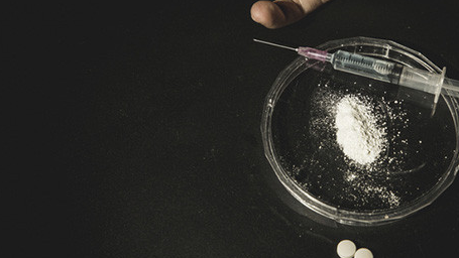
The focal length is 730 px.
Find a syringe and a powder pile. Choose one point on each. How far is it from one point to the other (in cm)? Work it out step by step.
Syringe: at (410, 77), depth: about 33.1 cm
Powder pile: at (359, 130), depth: about 31.8 cm
Offset across the image: about 3.4 cm
Depth offset = 33.1 - 31.8 = 1.3 cm
Distance = sqrt(offset across the image^2 + depth offset^2) = sqrt(3.4^2 + 1.3^2) = 3.6 cm
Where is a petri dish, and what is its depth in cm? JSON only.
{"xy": [375, 146], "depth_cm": 31.7}
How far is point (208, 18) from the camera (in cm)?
35.4
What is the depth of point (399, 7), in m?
0.353
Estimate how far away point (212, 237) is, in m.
0.301
